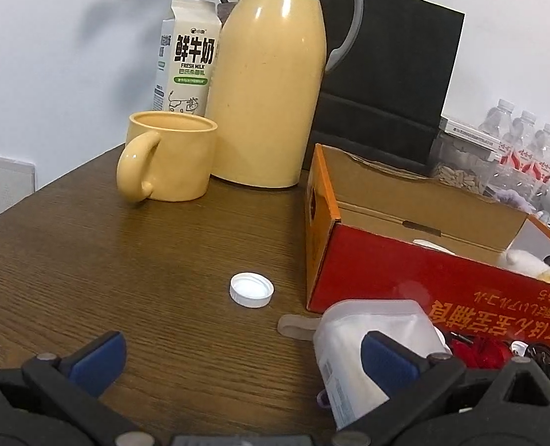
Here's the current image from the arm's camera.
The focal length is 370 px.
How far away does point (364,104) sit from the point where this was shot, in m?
0.554 metres, roughly.
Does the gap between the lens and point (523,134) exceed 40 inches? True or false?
false
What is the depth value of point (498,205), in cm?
Roughly 44.2 centimetres from the viewpoint.
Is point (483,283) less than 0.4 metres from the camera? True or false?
true
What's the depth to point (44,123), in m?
0.724 metres from the camera.
